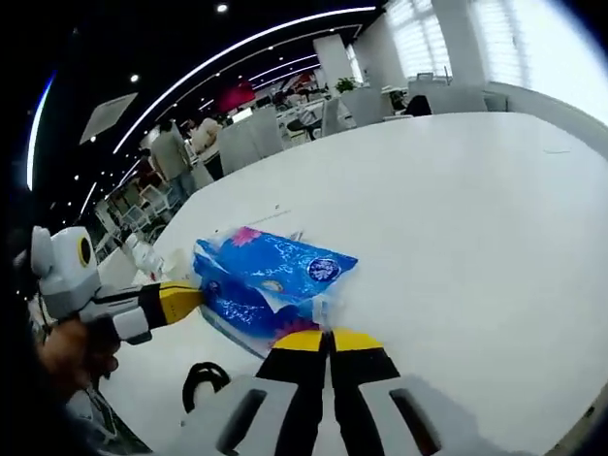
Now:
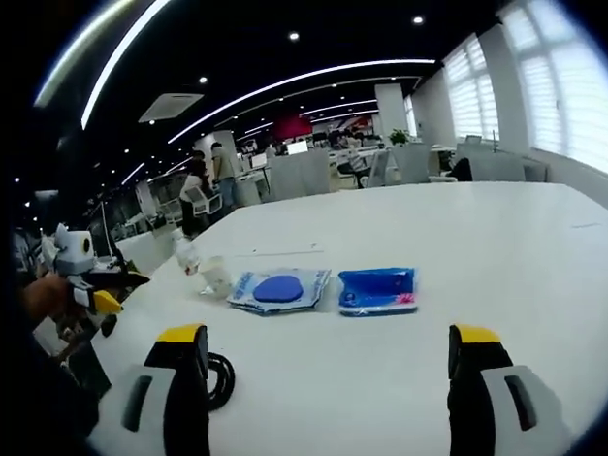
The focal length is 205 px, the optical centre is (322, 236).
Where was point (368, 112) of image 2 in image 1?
[310, 67]
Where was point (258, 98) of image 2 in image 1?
[194, 79]
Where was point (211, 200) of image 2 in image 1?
[168, 194]
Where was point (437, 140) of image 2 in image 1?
[386, 82]
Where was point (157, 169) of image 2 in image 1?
[110, 183]
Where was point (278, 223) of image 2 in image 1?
[236, 195]
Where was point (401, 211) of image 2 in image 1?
[363, 152]
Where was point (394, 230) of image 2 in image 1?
[359, 173]
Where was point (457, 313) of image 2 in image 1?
[453, 250]
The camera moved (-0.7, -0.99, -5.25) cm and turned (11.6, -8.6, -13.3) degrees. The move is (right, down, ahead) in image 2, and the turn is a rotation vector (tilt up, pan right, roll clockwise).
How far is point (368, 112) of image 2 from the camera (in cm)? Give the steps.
Same point in image 1: (310, 67)
Lens distortion: too large to triangulate
Depth: about 498.3 cm
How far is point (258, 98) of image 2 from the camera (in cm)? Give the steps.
Same point in image 1: (194, 79)
Lens distortion: too large to triangulate
Depth: about 407.6 cm
